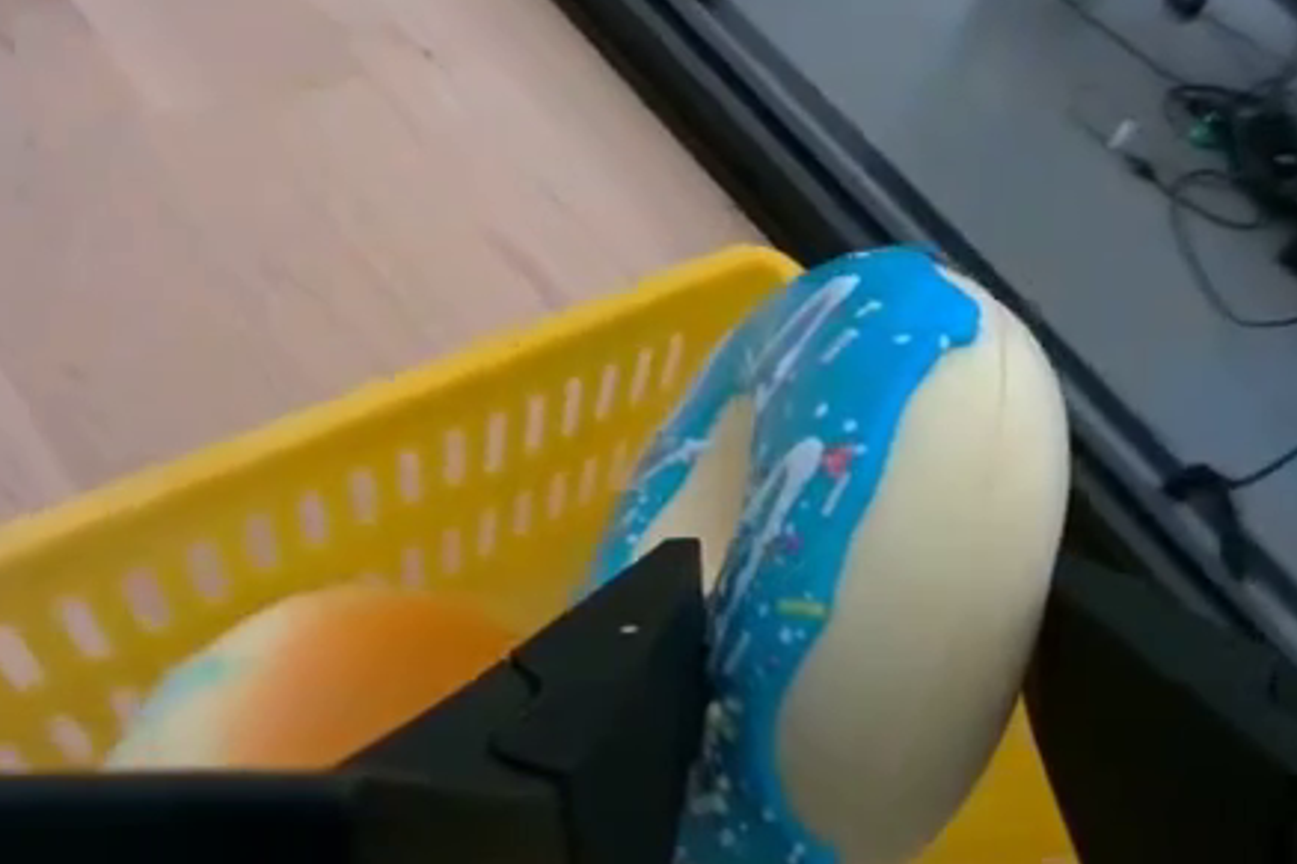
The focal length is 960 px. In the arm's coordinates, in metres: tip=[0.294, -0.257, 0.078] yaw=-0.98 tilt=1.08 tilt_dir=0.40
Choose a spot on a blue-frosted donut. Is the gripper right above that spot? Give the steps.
Blue-frosted donut: at (865, 571)
Where the gripper would land: (855, 576)
Error right in the image: about -0.010 m
Error up in the image: about -0.013 m
Image right, in the arm's axes = (cos(yaw), sin(yaw)) = (cos(-0.98), sin(-0.98)) = (0.557, -0.830)
Image up, in the arm's axes = (-sin(yaw), cos(yaw)) = (0.830, 0.557)
Move = error right * image right + error up * image up = -0.010 * (0.557, -0.830) + (-0.013) * (0.830, 0.557) = (-0.016, 0.001) m
Target = tip + move = (0.294, -0.257) + (-0.016, 0.001) = (0.278, -0.256) m
Length of the move = sqrt((-0.016)^2 + 0.001^2) = 0.016 m
Lined up (within 0.02 m)? 0.016 < 0.02, so yes
